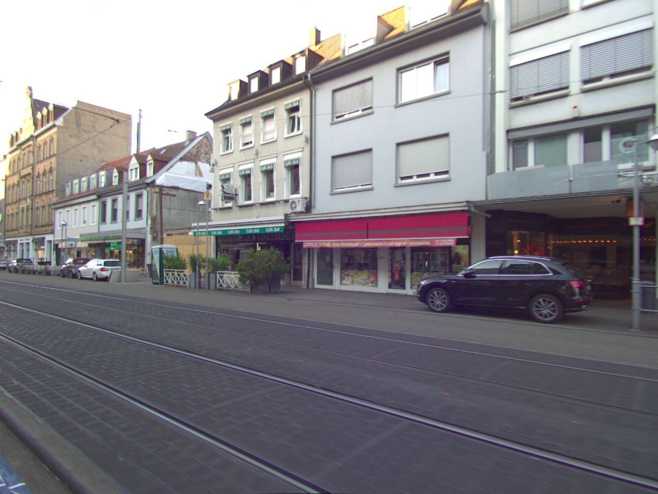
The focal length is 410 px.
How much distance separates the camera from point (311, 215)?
1869 centimetres

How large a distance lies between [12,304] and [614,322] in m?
17.1

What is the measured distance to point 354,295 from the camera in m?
17.5

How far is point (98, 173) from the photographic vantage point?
40.2 m

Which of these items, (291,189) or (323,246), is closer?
(323,246)

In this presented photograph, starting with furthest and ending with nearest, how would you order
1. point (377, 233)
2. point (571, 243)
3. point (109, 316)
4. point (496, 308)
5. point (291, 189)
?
point (571, 243) → point (291, 189) → point (377, 233) → point (496, 308) → point (109, 316)

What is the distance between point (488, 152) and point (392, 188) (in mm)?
4061

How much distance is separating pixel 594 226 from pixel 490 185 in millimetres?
5371

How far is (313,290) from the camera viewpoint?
2014 cm

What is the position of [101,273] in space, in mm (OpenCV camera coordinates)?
(-15152, 1724, 26675)

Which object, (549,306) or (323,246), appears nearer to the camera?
(549,306)

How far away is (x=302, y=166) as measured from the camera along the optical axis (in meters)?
21.4

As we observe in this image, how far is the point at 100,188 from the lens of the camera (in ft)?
129

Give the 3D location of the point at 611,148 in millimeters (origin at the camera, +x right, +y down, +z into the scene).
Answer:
(9122, -3093, 13735)

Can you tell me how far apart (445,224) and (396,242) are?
2.03m

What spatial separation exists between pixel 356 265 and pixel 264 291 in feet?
14.5

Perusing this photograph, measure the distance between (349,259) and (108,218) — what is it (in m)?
26.9

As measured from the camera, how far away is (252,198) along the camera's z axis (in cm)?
2857

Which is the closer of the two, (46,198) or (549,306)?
(549,306)

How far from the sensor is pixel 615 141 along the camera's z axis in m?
13.7

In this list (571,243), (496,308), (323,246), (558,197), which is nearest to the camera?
(496,308)

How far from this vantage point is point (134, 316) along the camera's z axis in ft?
32.3

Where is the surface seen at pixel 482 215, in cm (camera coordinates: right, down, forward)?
(571, -116, 1559)
